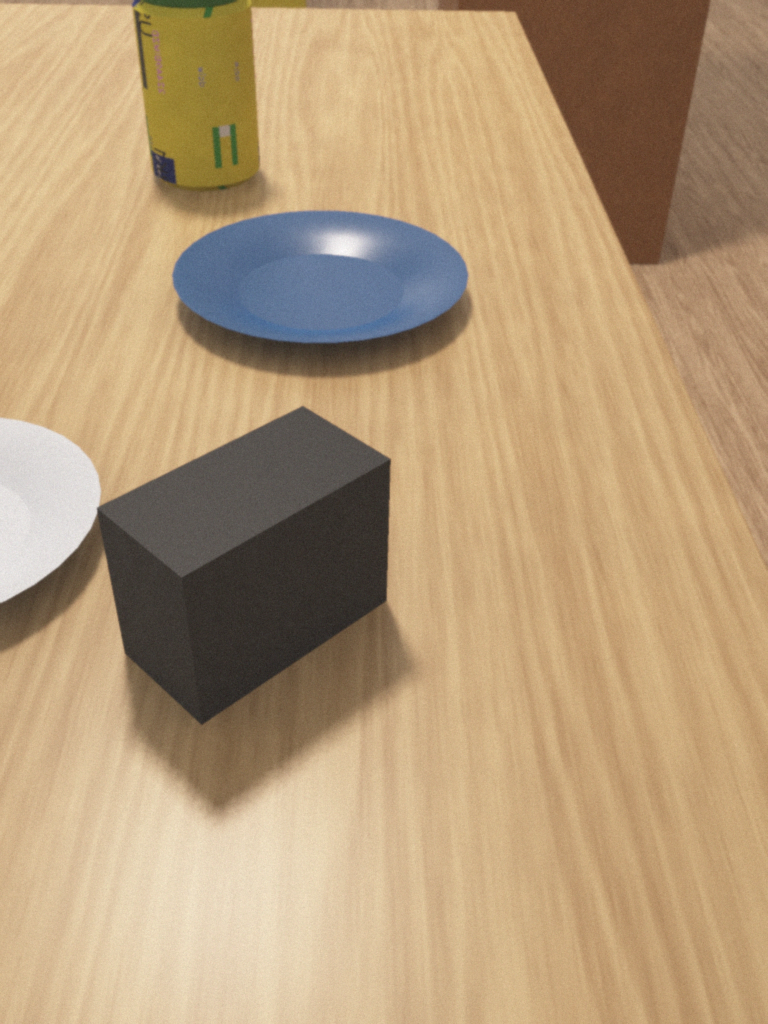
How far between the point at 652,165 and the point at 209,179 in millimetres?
1485

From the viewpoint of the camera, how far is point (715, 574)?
47.3cm

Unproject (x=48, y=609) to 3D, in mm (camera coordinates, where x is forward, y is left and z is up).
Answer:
(447, 143, -41)

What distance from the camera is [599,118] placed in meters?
2.00

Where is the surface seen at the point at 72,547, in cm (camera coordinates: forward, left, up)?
(45.2, 13.4, -1.5)

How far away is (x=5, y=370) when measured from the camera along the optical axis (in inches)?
23.52

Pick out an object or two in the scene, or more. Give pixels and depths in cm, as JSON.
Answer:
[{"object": "block", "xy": [248, 558], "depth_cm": 37.4}]

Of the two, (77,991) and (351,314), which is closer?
(77,991)

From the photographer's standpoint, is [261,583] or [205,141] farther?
[205,141]

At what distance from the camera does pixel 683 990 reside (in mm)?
323

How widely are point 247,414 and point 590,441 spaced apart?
0.18m

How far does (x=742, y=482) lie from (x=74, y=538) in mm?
1336

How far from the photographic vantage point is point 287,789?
0.38 m

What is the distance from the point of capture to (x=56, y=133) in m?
0.90

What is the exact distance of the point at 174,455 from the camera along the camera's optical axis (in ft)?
1.76

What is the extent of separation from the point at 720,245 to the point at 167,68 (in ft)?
5.85

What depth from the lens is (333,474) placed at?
1.311ft

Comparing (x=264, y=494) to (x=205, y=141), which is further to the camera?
(x=205, y=141)
